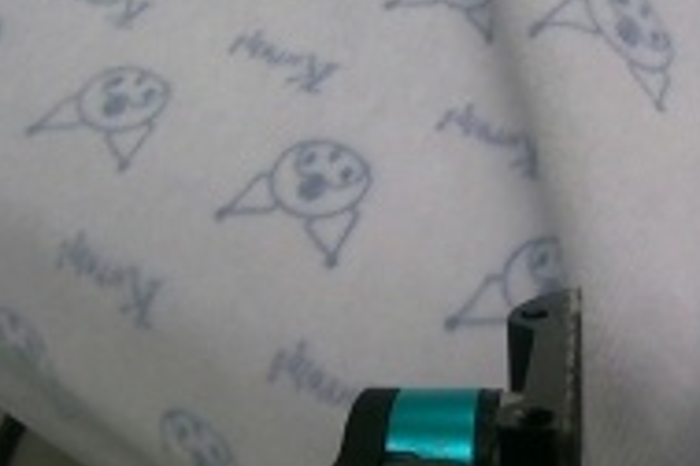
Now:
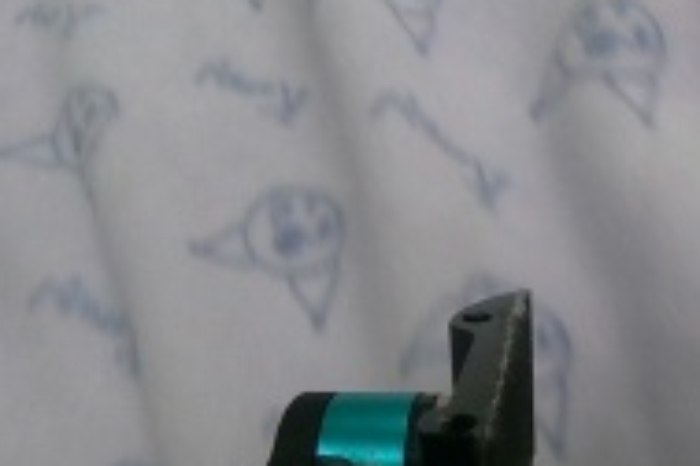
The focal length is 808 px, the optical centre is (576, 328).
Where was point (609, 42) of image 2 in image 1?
out of view
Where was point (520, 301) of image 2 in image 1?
on the gripper
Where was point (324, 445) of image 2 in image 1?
on the gripper
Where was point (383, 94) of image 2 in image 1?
out of view
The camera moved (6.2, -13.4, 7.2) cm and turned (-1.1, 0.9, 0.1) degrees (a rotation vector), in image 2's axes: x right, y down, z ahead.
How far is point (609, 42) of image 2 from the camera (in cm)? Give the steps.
Same point in image 1: out of view, so can't triangulate
Estimated depth ~ 16.2 cm
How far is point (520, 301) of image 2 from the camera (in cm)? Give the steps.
Same point in image 1: it moves with the camera, so can't triangulate
Estimated depth ~ 9.8 cm
